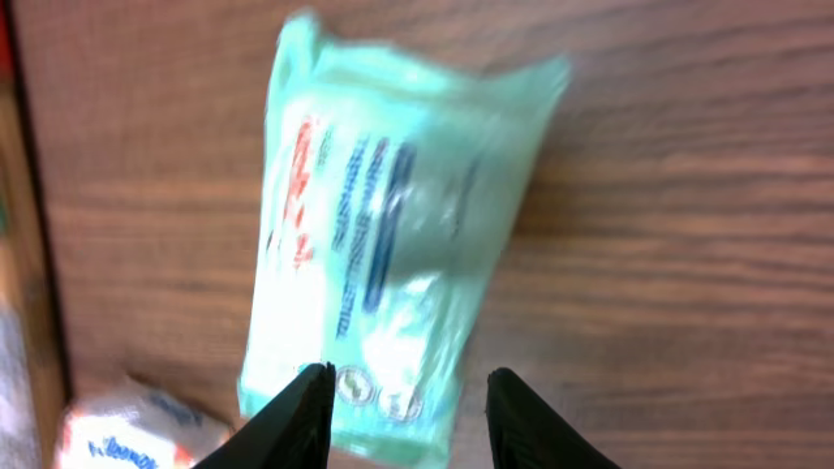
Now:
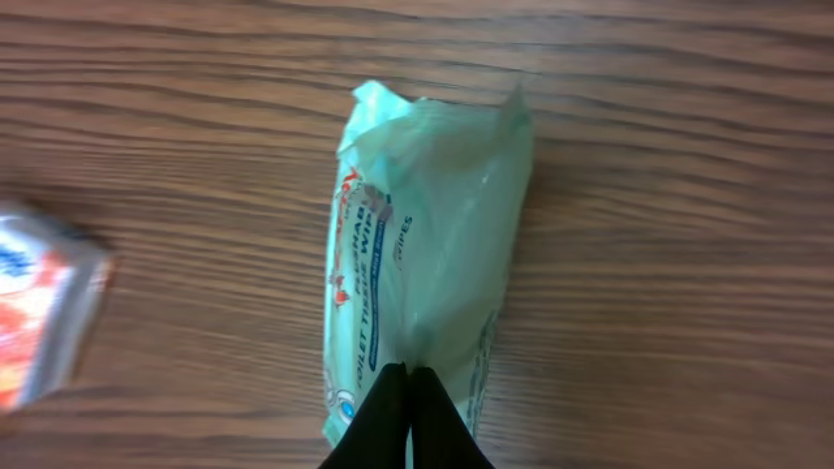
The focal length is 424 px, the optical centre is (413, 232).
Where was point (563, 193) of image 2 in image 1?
[737, 357]
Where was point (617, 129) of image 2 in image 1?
[800, 290]
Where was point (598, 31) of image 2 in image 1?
[773, 190]
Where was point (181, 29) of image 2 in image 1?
hidden
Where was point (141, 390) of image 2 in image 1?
out of view
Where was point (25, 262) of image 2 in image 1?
[155, 463]
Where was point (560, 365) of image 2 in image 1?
out of view
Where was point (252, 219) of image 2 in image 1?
hidden
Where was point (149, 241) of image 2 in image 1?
hidden
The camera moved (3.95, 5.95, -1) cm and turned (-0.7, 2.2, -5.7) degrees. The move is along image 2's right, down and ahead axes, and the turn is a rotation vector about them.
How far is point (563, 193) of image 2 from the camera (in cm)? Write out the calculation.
Match in image 1: (737, 357)
Lens distortion: small
With the camera's turn undone = (737, 357) rotated by (0.7, -2.2, 5.7) degrees = (698, 378)
Shift in y = 378 - 193 = 185 px
Pixels from centre = 378 - 232 = 146 px
Depth = (focal length * move down - pixels from centre * move ahead) / shift = (424 * 5.95 - 146 * (-1)) / 185 = (2522.8 - (-146)) / 185 = 2668.8 / 185 = 14.4 cm
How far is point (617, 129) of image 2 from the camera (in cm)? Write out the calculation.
Match in image 1: (800, 290)
Lens distortion: small
With the camera's turn undone = (800, 290) rotated by (0.7, -2.2, 5.7) degrees = (763, 319)
Shift in y = 319 - 129 = 190 px
Pixels from centre = 319 - 232 = 87 px
Depth = (focal length * move down - pixels from centre * move ahead) / shift = (424 * 5.95 - 87 * (-1)) / 190 = (2522.8 - (-87)) / 190 = 2609.8 / 190 = 13.7 cm
